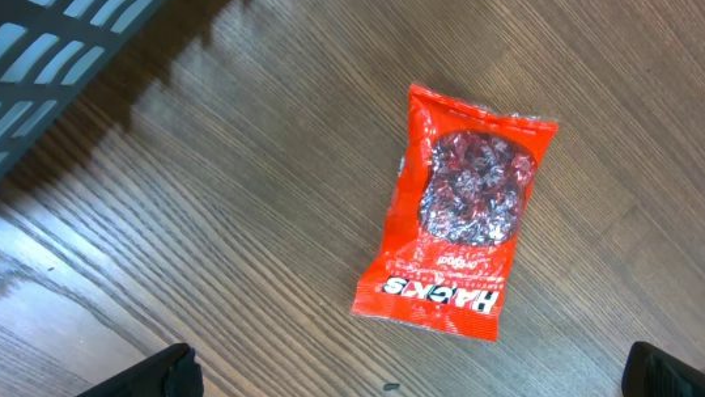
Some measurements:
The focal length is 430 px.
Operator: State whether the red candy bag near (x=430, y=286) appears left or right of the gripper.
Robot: Right
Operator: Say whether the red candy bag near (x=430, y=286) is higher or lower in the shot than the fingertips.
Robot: Higher
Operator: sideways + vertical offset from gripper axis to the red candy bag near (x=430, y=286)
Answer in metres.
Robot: 0.013 m to the right, then 0.104 m down
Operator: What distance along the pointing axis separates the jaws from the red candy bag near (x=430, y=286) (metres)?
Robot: 0.177 m
